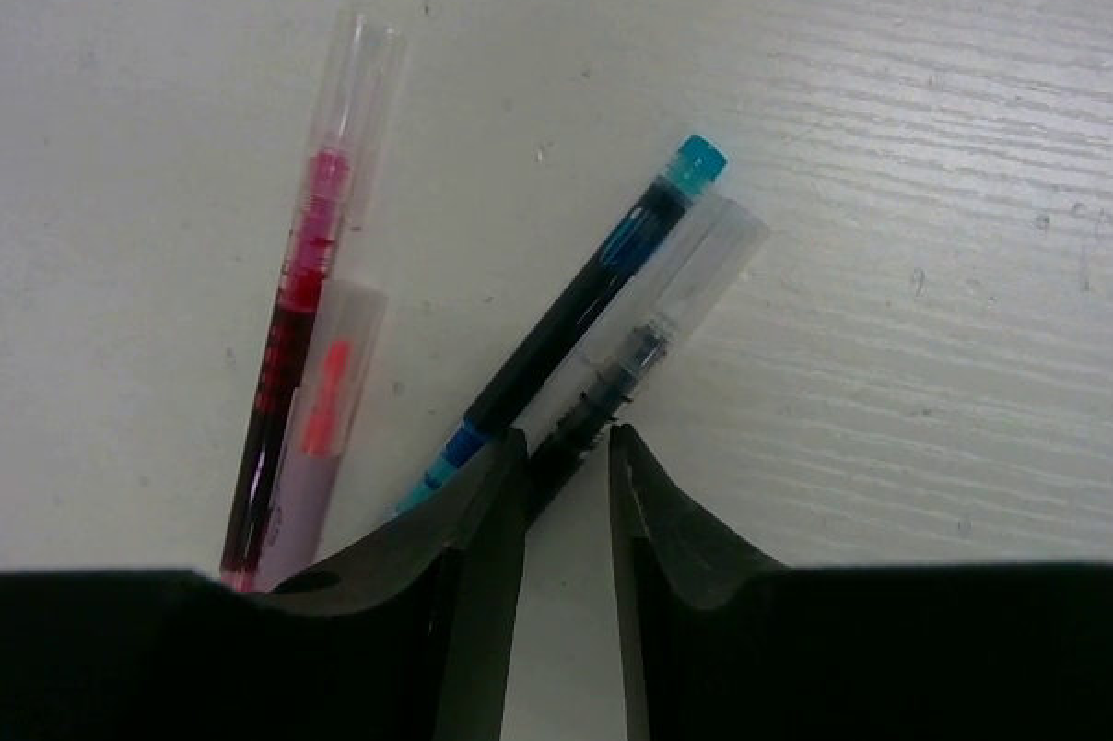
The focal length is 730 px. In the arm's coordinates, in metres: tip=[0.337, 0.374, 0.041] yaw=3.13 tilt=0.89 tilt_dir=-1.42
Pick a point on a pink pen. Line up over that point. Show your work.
Pink pen: pixel (351, 308)
Where the gripper would land: (571, 438)
Offset right in the picture ≈ -0.050 m
Offset up in the picture ≈ 0.028 m
Picture right, in the arm's axes = (cos(yaw), sin(yaw)) = (cos(3.13), sin(3.13)) = (-1.000, 0.012)
Picture up, in the arm's axes = (-sin(yaw), cos(yaw)) = (-0.012, -1.000)
Move = offset right × picture right + offset up × picture up = -0.050 × (-1.000, 0.012) + 0.028 × (-0.012, -1.000) = (0.050, -0.029) m
Goal = tip + move = (0.337, 0.374) + (0.050, -0.029) = (0.387, 0.345) m
Length of the move = √(0.050² + (-0.029)²) = 0.058 m
Lined up before moving (within 0.02 m)? 0.058 ≥ 0.02, so no
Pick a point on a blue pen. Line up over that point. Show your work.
Blue pen: pixel (697, 161)
Where the gripper would land: (571, 438)
Offset right in the picture ≈ 0.027 m
Offset up in the picture ≈ 0.056 m
Picture right, in the arm's axes = (cos(yaw), sin(yaw)) = (cos(3.13), sin(3.13)) = (-1.000, 0.012)
Picture up, in the arm's axes = (-sin(yaw), cos(yaw)) = (-0.012, -1.000)
Move = offset right × picture right + offset up × picture up = 0.027 × (-1.000, 0.012) + 0.056 × (-0.012, -1.000) = (-0.028, -0.056) m
Goal = tip + move = (0.337, 0.374) + (-0.028, -0.056) = (0.309, 0.318) m
Length of the move = √((-0.028)² + (-0.056)²) = 0.063 m
Lined up before moving (within 0.02 m)? 0.063 ≥ 0.02, so no
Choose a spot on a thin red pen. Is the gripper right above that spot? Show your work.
Thin red pen: pixel (365, 47)
Where the gripper would land: (571, 438)
Offset right in the picture ≈ -0.045 m
Offset up in the picture ≈ 0.085 m
Picture right, in the arm's axes = (cos(yaw), sin(yaw)) = (cos(3.13), sin(3.13)) = (-1.000, 0.012)
Picture up, in the arm's axes = (-sin(yaw), cos(yaw)) = (-0.012, -1.000)
Move = offset right × picture right + offset up × picture up = -0.045 × (-1.000, 0.012) + 0.085 × (-0.012, -1.000) = (0.044, -0.086) m
Goal = tip + move = (0.337, 0.374) + (0.044, -0.086) = (0.381, 0.288) m
Length of the move = √(0.044² + (-0.086)²) = 0.097 m
Lined up (within 0.02 m)? 0.097 ≥ 0.02, so no
